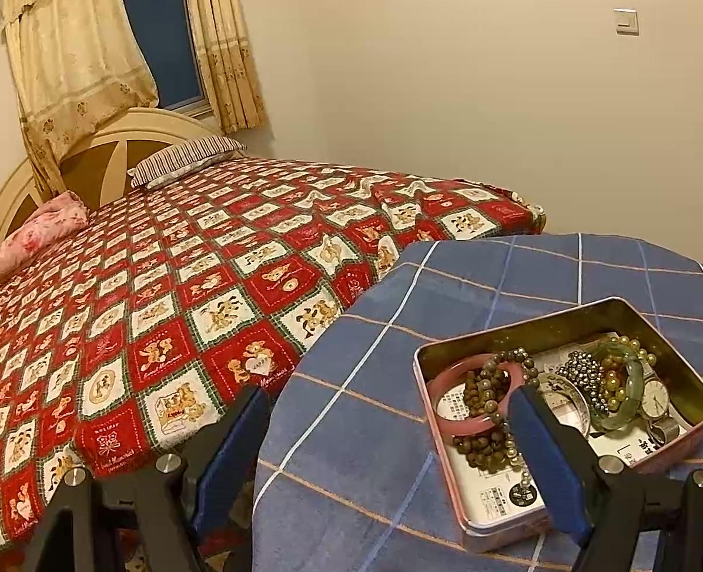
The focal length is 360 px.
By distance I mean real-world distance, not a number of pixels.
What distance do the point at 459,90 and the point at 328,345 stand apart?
1.55m

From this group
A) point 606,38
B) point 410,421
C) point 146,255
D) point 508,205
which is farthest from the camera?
point 606,38

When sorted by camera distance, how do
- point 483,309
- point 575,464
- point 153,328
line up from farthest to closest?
point 153,328 → point 483,309 → point 575,464

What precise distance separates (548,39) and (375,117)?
3.760ft

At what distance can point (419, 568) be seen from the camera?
162 mm

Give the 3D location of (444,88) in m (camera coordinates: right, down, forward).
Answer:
(0.423, -0.951, 1.509)

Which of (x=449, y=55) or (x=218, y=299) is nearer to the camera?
(x=218, y=299)

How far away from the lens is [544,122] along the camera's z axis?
120.5cm

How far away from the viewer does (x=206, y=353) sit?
0.39m

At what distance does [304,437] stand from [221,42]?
2.30 m

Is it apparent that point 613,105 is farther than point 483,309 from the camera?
Yes

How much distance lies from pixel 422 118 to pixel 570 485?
1.90 meters

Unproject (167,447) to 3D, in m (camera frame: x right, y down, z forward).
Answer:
(-0.190, 0.160, 0.306)

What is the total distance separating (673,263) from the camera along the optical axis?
331 millimetres

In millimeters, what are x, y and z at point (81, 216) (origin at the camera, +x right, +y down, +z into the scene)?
(-1293, -326, 1340)

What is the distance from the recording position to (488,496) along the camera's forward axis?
7.66 inches

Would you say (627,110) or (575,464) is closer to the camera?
(575,464)

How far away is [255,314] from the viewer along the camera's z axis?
1.424 feet

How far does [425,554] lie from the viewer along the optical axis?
17.0 cm

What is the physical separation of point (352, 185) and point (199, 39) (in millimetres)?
1781

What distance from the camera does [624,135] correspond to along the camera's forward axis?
953mm

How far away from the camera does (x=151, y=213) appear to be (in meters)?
1.16

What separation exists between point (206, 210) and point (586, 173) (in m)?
1.38
